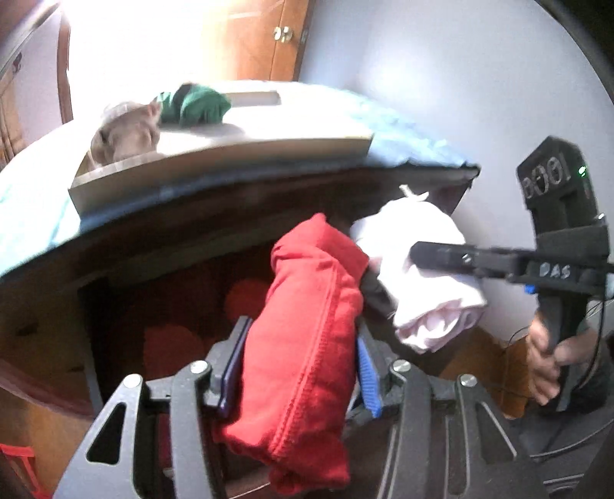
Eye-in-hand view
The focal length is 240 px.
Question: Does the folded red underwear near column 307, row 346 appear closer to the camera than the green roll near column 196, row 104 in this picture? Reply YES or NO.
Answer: YES.

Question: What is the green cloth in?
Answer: a shallow box

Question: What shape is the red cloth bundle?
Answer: a long, thick roll

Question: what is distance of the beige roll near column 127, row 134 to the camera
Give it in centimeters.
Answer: 15.6 centimetres.

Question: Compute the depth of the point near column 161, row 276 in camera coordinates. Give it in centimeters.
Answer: 25.7 centimetres.

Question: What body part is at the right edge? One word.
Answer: hand

